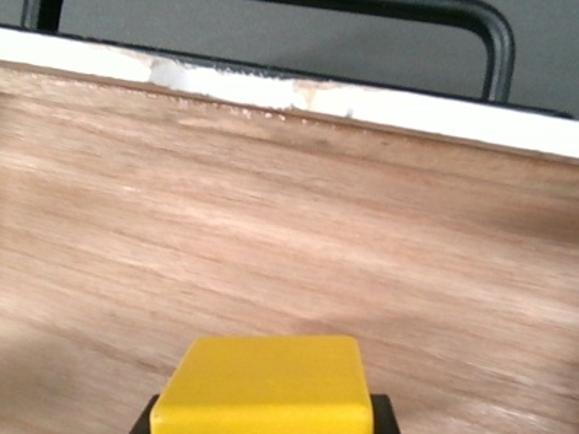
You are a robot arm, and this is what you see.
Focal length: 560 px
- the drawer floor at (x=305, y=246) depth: 22.1 cm
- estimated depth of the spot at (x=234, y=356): 15.5 cm
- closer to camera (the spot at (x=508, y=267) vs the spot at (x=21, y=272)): the spot at (x=508, y=267)
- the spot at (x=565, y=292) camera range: 20.4 cm
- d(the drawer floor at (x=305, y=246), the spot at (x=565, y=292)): 9.8 cm
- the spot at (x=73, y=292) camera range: 24.1 cm
